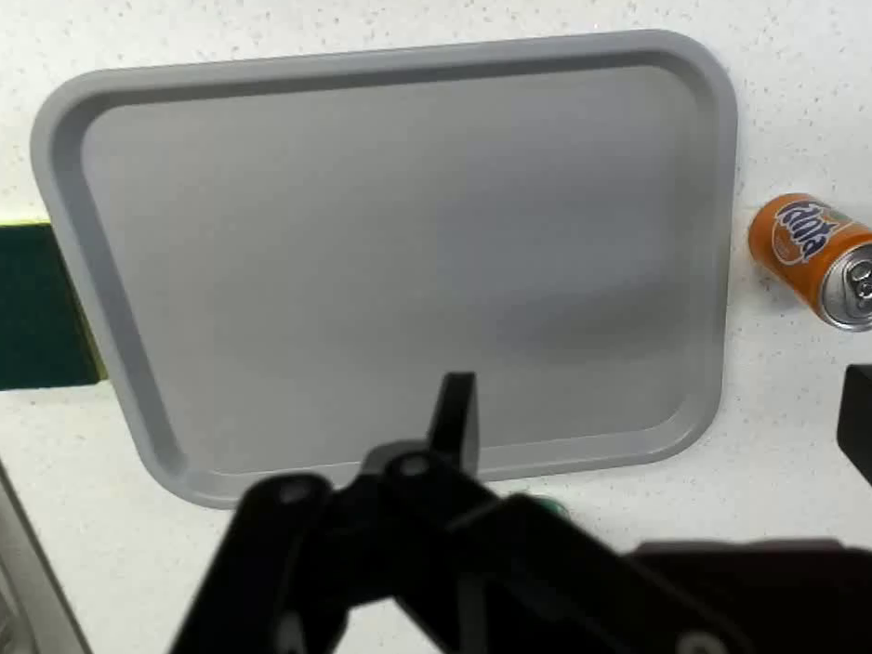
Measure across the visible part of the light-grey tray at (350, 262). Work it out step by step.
Actual size ≈ 41.5 cm
Opposite edges: (79, 296), (731, 246)
Apparent size = √((731 − 79)² + (296 − 246)²) = 654 px
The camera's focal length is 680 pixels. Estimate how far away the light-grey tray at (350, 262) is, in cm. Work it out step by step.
Depth = focal length × actual size ÷ apparent size = 680 × 41.5 ÷ 654 = 43.1 cm
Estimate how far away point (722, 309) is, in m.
0.47
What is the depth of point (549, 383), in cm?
49.6
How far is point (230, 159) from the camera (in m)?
0.41
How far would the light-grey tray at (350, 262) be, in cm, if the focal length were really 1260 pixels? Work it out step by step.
Depth = focal length × actual size ÷ apparent size = 1260 × 41.5 ÷ 654 = 80.0 cm
